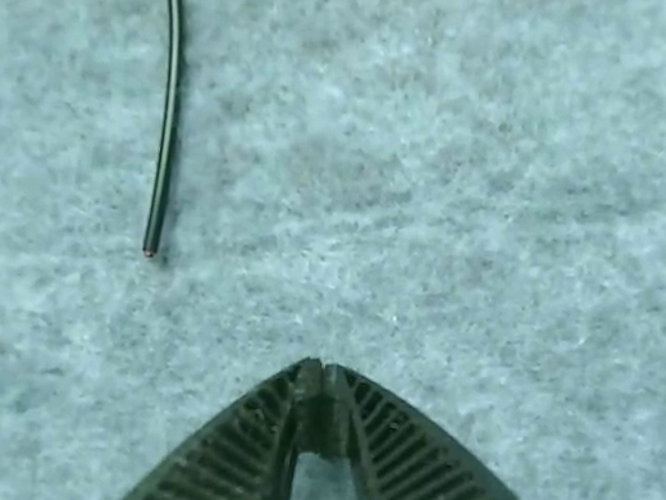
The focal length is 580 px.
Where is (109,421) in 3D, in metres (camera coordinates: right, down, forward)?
(-0.049, 0.038, 0.130)

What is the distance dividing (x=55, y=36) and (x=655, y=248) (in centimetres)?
14.9

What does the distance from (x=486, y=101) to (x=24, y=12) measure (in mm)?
115

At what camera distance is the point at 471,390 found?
12.3 centimetres

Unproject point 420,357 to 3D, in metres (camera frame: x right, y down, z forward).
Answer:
(0.019, 0.024, 0.125)

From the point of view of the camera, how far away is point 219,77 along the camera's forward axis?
141 millimetres

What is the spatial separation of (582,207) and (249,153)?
0.077 meters

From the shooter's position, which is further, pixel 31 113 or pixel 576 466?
pixel 31 113

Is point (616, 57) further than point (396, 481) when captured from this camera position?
Yes

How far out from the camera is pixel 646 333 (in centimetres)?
12.1

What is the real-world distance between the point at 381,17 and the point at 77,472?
12.4 cm

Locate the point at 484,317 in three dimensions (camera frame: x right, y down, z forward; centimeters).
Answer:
(3.4, 1.5, 12.5)

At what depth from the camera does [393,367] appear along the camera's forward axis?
12.6 cm

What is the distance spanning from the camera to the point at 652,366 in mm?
120

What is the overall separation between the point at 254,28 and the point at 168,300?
0.221 ft

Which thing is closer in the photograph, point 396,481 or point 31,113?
point 396,481

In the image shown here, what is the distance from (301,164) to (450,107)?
0.037m

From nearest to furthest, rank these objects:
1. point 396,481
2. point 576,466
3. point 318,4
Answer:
point 396,481, point 576,466, point 318,4

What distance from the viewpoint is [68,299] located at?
0.136m

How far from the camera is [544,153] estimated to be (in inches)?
5.12

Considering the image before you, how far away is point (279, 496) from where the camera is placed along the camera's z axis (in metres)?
0.095

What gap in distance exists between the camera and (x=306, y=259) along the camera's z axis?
132mm

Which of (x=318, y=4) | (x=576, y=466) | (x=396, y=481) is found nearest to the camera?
(x=396, y=481)
